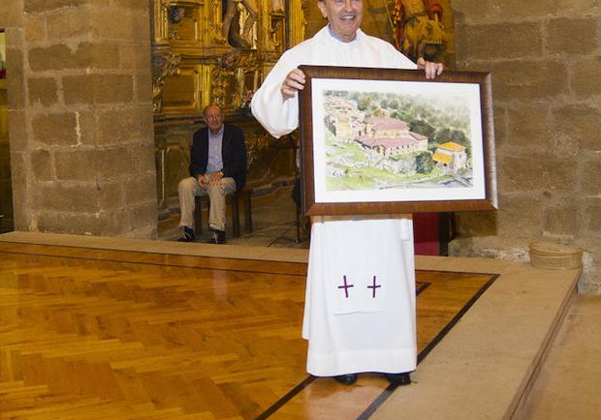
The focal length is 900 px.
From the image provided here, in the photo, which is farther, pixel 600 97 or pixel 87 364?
pixel 600 97

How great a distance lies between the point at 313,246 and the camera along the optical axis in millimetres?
3880

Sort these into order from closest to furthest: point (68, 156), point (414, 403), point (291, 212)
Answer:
point (414, 403) → point (68, 156) → point (291, 212)

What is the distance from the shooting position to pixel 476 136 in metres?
3.89

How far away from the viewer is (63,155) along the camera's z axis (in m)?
7.89

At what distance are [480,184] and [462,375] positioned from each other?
887mm

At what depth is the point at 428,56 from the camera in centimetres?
1224

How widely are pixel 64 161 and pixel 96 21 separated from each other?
1.27 metres

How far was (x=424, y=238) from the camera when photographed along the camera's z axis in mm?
7040

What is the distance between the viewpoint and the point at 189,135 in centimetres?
1007

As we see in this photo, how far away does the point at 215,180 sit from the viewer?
27.8 feet

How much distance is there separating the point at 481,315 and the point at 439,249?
207 cm

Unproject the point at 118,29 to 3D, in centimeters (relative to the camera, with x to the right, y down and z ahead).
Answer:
(-164, -163, 796)

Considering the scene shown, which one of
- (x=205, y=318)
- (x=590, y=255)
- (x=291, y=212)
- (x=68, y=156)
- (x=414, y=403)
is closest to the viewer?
(x=414, y=403)

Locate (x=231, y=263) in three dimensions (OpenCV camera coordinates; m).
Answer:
(-0.50, 0.39, 6.57)

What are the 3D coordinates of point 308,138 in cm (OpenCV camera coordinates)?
(3, -28, 352)

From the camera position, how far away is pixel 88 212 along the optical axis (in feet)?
25.7

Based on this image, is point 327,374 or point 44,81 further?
point 44,81

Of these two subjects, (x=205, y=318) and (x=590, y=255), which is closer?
(x=205, y=318)

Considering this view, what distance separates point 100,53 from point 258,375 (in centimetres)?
438

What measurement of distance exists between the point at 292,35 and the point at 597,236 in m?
6.99

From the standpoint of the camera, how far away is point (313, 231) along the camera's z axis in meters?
3.89

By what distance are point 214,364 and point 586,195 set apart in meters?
3.06
